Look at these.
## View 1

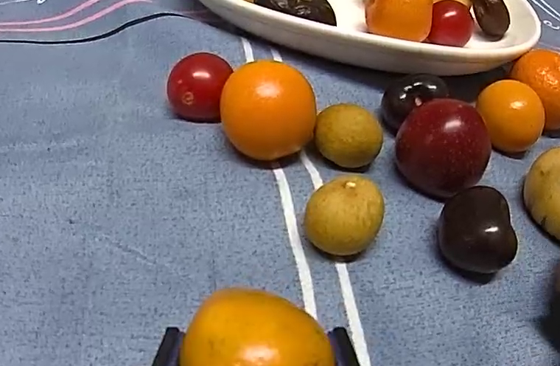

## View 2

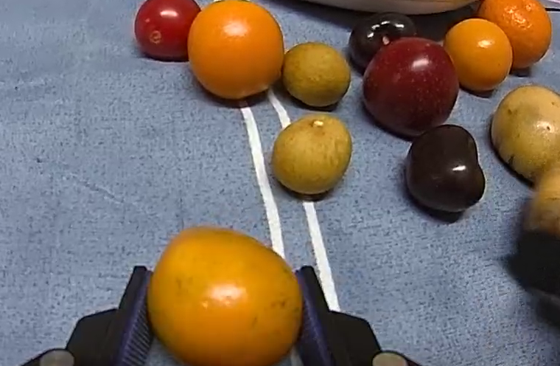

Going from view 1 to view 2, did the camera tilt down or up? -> down
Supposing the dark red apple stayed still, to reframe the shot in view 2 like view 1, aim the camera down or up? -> up
